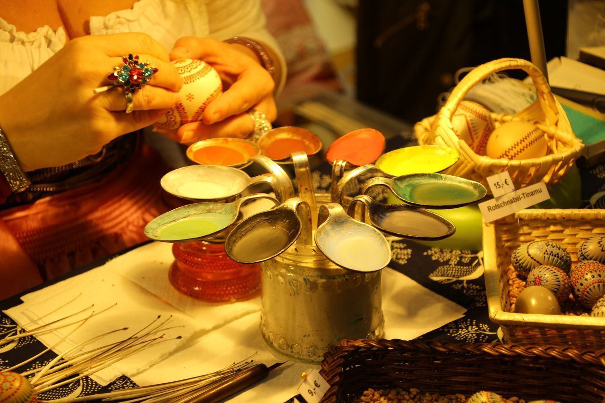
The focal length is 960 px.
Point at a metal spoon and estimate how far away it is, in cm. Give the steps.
Pixel: (198, 219)
Opposite edges: (146, 234), (274, 198)
Size in the image = √((274 - 146)² + (234 - 198)²) = 133 px
Real size ≈ 9.5 cm
Distance = focal length · real size / size in the image = 960 · 9.5 / 133 = 68.6 cm
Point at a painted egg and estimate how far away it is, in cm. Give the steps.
Pixel: (192, 93)
Opposite edges: (172, 129), (208, 64)
Size in the image = √((208 - 172)² + (129 - 64)²) = 74 px
Real size ≈ 6.4 cm
Distance = focal length · real size / size in the image = 960 · 6.4 / 74 = 83.0 cm
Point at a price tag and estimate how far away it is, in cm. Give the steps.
Pixel: (514, 201)
Opposite edges: (481, 213), (548, 189)
Size in the image = √((548 - 481)² + (213 - 189)²) = 71 px
Real size ≈ 5.8 cm
Distance = focal length · real size / size in the image = 960 · 5.8 / 71 = 78.4 cm
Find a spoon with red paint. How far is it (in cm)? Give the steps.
Pixel: (353, 152)
Opposite edges: (330, 186), (378, 131)
Size in the image = √((378 - 330)² + (186 - 131)²) = 73 px
Real size ≈ 5.8 cm
Distance = focal length · real size / size in the image = 960 · 5.8 / 73 = 76.3 cm
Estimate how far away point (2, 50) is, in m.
0.808
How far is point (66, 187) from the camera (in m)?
0.872
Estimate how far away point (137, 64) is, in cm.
75.0
